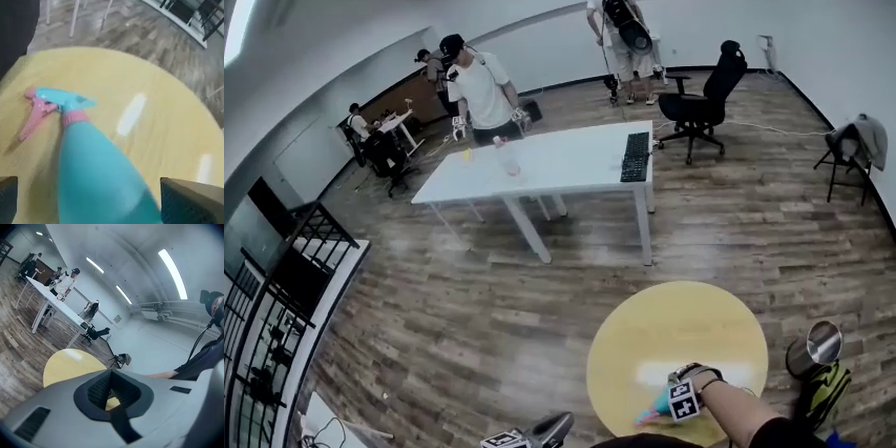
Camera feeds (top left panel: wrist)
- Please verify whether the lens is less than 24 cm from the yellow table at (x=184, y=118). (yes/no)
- No
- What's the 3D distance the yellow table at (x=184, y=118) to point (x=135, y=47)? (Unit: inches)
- 71.0 in
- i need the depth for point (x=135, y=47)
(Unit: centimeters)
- 185.7 cm
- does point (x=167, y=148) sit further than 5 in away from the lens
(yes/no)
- Yes
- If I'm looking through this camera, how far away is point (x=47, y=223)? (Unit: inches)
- 5.1 in
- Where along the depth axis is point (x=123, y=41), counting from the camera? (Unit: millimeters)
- 1813 mm
